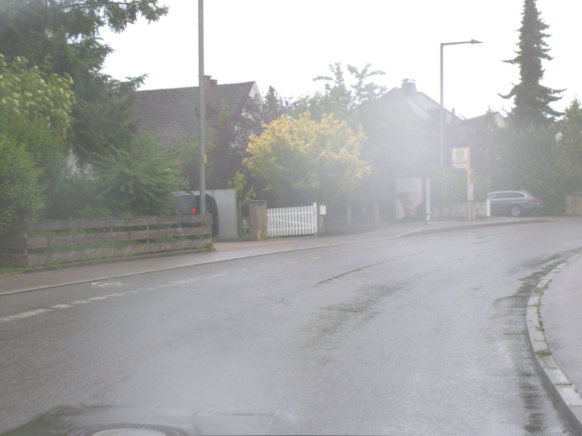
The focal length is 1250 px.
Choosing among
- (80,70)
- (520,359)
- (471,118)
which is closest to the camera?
(520,359)

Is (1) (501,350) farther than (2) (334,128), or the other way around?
(2) (334,128)

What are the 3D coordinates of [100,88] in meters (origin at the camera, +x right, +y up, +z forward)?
(-4.70, 3.17, 30.78)

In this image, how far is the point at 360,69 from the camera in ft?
163

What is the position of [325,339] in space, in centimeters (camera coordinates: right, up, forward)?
(36, -127, 1308)

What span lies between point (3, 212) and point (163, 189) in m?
7.13

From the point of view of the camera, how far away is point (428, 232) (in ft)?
150

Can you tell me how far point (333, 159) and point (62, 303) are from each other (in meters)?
28.5

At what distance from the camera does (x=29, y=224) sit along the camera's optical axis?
21915mm

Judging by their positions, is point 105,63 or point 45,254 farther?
point 105,63

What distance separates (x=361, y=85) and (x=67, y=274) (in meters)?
30.5

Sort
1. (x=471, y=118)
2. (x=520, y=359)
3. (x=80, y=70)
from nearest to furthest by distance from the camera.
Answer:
(x=520, y=359) < (x=80, y=70) < (x=471, y=118)

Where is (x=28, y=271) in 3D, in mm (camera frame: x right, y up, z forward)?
(-4528, -915, 21500)

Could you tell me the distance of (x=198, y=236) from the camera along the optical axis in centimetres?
3156

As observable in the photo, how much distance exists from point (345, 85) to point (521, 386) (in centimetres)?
4082

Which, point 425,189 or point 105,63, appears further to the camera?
point 425,189

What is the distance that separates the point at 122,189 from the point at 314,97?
20.1 m

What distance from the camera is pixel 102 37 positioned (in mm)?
32248

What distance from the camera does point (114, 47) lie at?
31608 millimetres

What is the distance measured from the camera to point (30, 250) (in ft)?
74.5

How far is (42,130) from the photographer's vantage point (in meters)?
24.7

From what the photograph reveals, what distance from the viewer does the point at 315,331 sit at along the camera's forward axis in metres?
14.0

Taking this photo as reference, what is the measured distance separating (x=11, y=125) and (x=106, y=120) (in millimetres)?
5983
